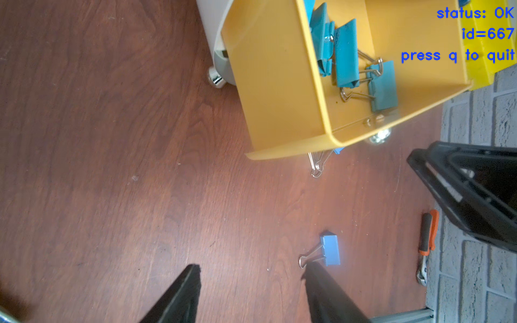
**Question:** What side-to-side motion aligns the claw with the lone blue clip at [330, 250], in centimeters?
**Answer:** Something like 13.3 centimetres right.

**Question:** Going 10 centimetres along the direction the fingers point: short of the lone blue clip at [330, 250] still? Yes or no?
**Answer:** Yes

